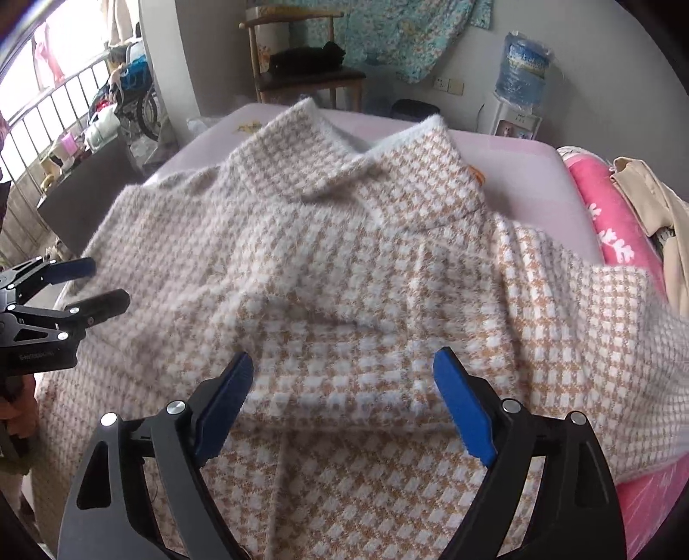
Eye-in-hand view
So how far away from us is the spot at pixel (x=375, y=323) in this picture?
146 mm.
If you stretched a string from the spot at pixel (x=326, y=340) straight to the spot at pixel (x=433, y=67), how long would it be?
1701 mm.
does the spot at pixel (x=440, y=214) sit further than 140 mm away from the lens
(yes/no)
Yes.
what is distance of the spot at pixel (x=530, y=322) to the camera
142 mm.
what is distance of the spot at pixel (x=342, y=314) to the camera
150 mm.
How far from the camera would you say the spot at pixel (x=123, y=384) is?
139 mm.
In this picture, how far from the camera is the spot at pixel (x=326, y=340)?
150 mm.
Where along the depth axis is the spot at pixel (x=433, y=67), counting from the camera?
1092 mm.
